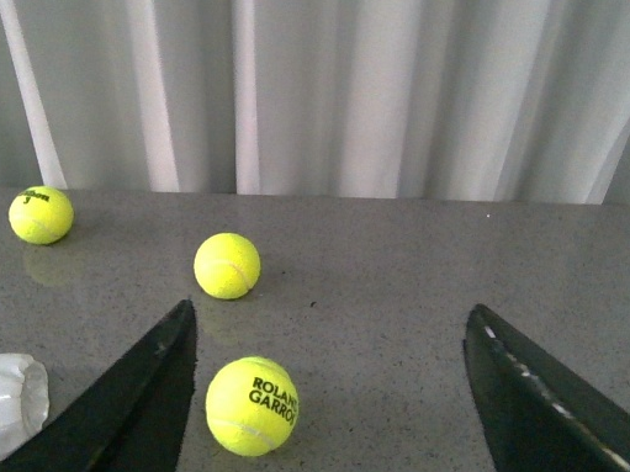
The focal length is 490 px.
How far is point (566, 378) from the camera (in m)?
0.074
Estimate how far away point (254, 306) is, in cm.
50.4
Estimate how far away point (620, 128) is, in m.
0.657
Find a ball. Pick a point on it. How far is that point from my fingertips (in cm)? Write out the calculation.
Where the fingertips would meet: at (321, 315), depth ≈ 10.0 cm
Ball: at (250, 397), depth ≈ 33.2 cm
Ahead = object depth - fingertip depth = 33.2 - 10.0 = 23.2 cm
Right of the fingertips ≈ -3.0 cm
Down from the fingertips ≈ 10.8 cm
Total distance = √(ahead² + right² + down²) = √(23.2² + (-3.0)² + 10.8²) = 25.8 cm
